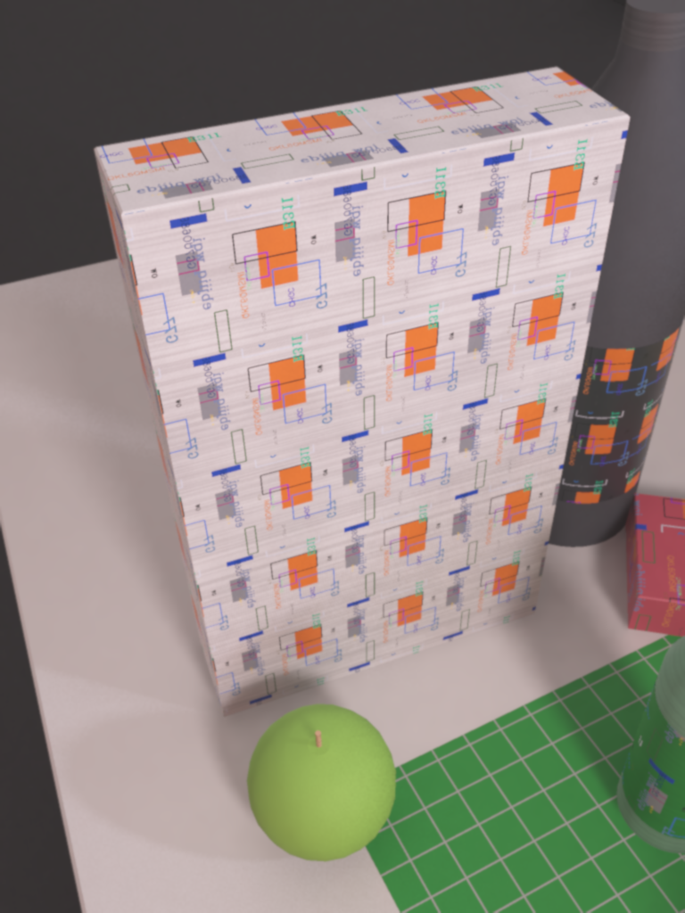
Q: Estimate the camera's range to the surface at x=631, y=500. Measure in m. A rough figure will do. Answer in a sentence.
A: The depth at the surface at x=631, y=500 is 0.58 m.
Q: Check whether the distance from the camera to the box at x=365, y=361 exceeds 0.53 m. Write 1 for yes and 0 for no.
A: 0
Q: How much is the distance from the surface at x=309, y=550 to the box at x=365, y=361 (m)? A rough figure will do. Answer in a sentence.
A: distance from the surface at x=309, y=550 to the box at x=365, y=361 is roughly 0.11 m
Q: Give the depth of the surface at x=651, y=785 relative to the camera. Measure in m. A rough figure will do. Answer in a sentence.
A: Looking through the camera, the surface at x=651, y=785 is about 0.42 m away.
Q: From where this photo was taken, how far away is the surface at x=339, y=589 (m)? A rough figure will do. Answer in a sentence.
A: Measured from the camera, the surface at x=339, y=589 is 0.47 m away.
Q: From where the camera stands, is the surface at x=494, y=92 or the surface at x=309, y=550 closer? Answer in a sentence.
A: Between the surface at x=494, y=92 and the surface at x=309, y=550, the one closer to the camera is the surface at x=494, y=92.
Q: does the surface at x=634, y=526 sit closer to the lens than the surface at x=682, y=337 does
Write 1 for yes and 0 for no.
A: 1
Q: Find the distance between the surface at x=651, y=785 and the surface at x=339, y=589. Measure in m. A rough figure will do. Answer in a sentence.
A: The direct distance between the surface at x=651, y=785 and the surface at x=339, y=589 works out to 0.17 m.
